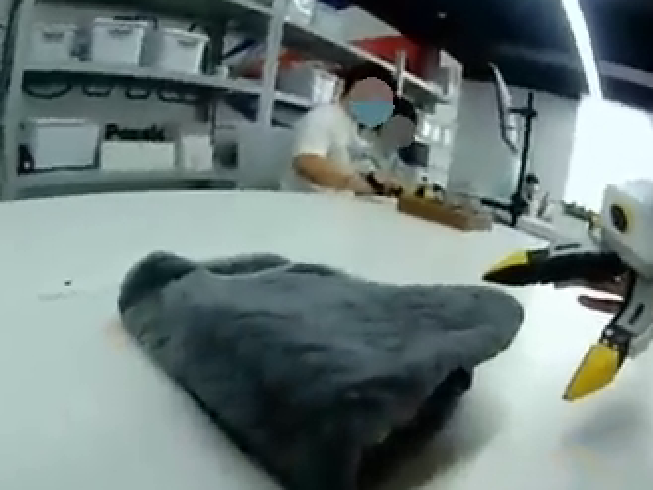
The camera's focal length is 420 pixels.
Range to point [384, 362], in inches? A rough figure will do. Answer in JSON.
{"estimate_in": 7}
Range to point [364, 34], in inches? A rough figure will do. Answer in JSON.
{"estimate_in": 165}
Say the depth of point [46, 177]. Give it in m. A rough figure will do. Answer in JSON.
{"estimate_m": 1.72}
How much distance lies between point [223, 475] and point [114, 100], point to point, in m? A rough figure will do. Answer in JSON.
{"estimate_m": 2.77}
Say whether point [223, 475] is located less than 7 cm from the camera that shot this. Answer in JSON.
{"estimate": false}
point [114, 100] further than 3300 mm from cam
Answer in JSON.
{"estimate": false}
